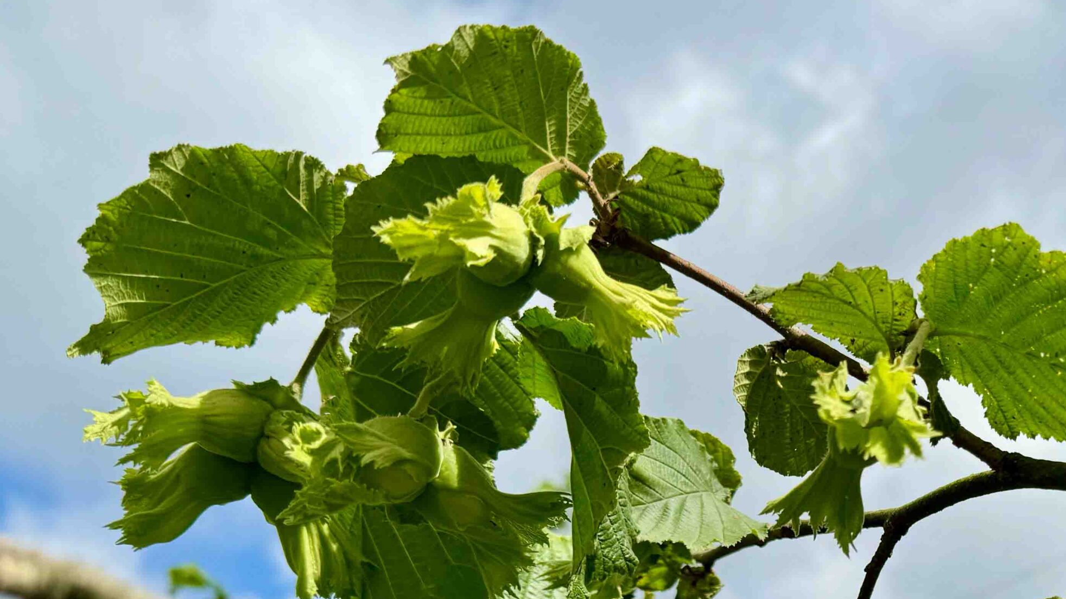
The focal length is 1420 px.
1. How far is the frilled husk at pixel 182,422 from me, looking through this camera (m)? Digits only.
0.282
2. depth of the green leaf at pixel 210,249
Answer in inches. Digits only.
13.0
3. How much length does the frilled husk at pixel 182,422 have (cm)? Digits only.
3.7
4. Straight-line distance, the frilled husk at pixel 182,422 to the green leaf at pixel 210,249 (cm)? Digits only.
6.2
